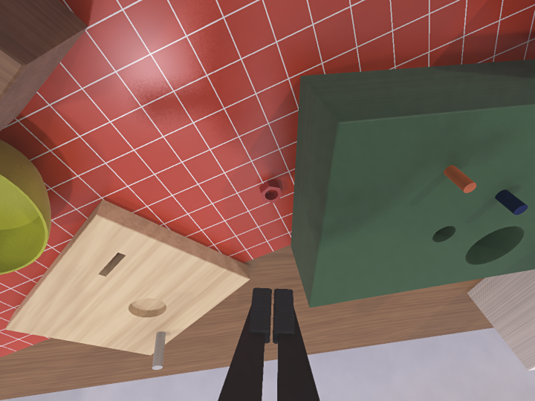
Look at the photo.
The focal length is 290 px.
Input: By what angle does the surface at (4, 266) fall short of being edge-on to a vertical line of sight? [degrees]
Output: 9°.
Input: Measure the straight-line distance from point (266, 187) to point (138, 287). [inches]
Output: 4.8 in.
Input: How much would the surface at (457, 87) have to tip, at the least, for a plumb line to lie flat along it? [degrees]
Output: 0°.
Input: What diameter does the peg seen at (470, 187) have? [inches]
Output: 0.2 in.
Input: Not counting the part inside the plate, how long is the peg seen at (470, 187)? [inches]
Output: 0.5 in.
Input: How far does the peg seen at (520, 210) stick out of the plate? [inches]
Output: 0.5 in.
